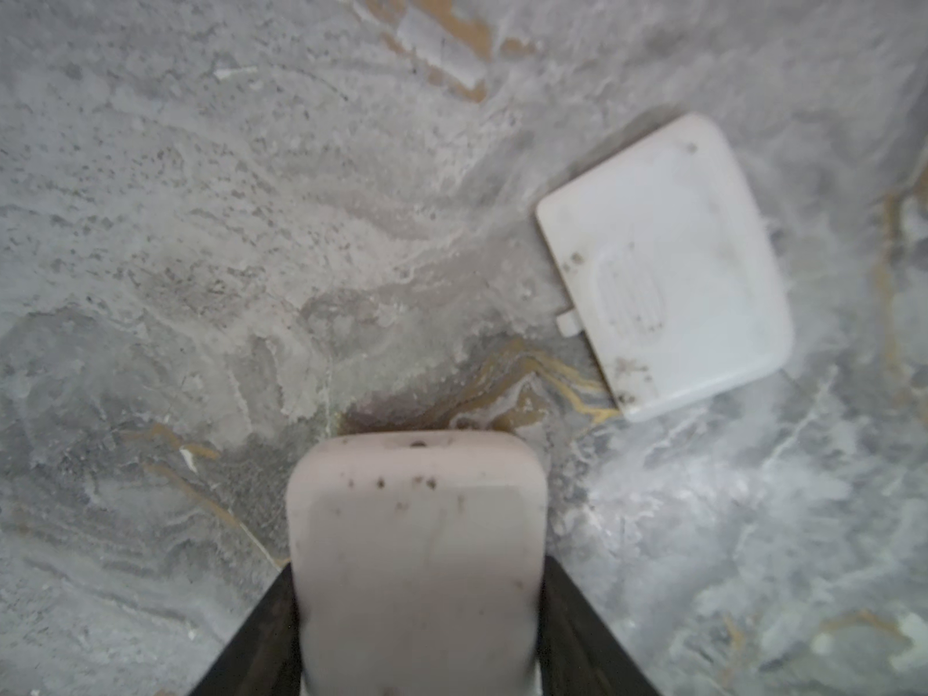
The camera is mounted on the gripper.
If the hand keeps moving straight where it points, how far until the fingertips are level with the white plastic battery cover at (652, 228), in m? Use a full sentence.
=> The white plastic battery cover at (652, 228) lies ahead of the gripper tips, along the gripper axis, by 0.015 m.
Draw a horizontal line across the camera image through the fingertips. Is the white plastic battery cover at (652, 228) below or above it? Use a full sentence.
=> The white plastic battery cover at (652, 228) appears above the fingertips in the camera image.
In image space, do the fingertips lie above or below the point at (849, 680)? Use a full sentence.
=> The fingertips appear above the point at (849, 680) in the image.
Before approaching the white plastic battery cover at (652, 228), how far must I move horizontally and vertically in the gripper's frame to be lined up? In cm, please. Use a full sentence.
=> The sideways and vertical offset from the gripper's axis to the white plastic battery cover at (652, 228) is 4.6 cm to the right and 7.5 cm up.
